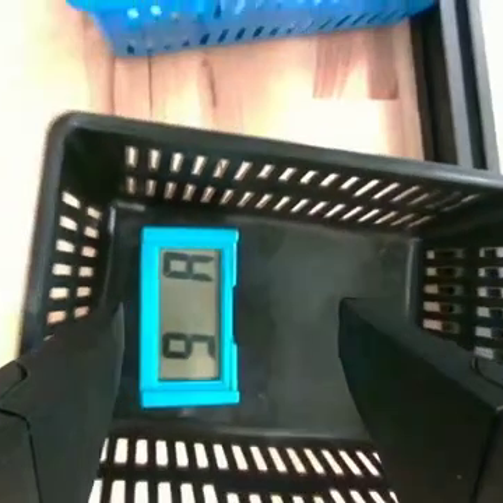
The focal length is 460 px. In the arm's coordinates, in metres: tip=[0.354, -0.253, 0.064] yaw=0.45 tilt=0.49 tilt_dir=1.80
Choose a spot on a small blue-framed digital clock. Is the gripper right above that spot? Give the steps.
Small blue-framed digital clock: at (189, 253)
Where the gripper would land: (209, 320)
Gap right in the picture ≈ -0.007 m
Gap up in the picture ≈ 0.024 m
Picture right, in the arm's axes = (cos(yaw), sin(yaw)) = (cos(0.45), sin(0.45)) = (0.900, 0.435)
Picture up, in the arm's axes = (-sin(yaw), cos(yaw)) = (-0.435, 0.900)
Move = gap right * picture right + gap up * picture up = -0.007 * (0.900, 0.435) + 0.024 * (-0.435, 0.900) = (-0.017, 0.019) m
Goal = tip + move = (0.354, -0.253) + (-0.017, 0.019) = (0.337, -0.234) m
Distance to move = sqrt((-0.017)^2 + 0.019^2) = 0.025 m
Lined up (within 0.02 m)? 0.025 >= 0.02, so no
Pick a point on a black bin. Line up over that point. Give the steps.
Black bin: at (425, 236)
Where the gripper would land: (209, 320)
Gap right in the picture ≈ 0.089 m
Gap up in the picture ≈ 0.033 m
Picture right, in the arm's axes = (cos(yaw), sin(yaw)) = (cos(0.45), sin(0.45)) = (0.900, 0.435)
Picture up, in the arm's axes = (-sin(yaw), cos(yaw)) = (-0.435, 0.900)
Move = gap right * picture right + gap up * picture up = 0.089 * (0.900, 0.435) + 0.033 * (-0.435, 0.900) = (0.066, 0.068) m
Goal = tip + move = (0.354, -0.253) + (0.066, 0.068) = (0.420, -0.185) m
Distance to move = sqrt(0.066^2 + 0.068^2) = 0.095 m
Lined up before moving (within 0.02 m)? 0.095 >= 0.02, so no
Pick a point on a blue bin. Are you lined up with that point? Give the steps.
Blue bin: at (154, 27)
Where the gripper would land: (209, 320)
Gap right in the picture ≈ -0.021 m
Gap up in the picture ≈ 0.096 m
Picture right, in the arm's axes = (cos(yaw), sin(yaw)) = (cos(0.45), sin(0.45)) = (0.900, 0.435)
Picture up, in the arm's axes = (-sin(yaw), cos(yaw)) = (-0.435, 0.900)
Move = gap right * picture right + gap up * picture up = -0.021 * (0.900, 0.435) + 0.096 * (-0.435, 0.900) = (-0.061, 0.077) m
Goal = tip + move = (0.354, -0.253) + (-0.061, 0.077) = (0.293, -0.176) m
Distance to move = sqrt((-0.061)^2 + 0.077^2) = 0.098 m
Lined up (within 0.02 m)? 0.098 >= 0.02, so no
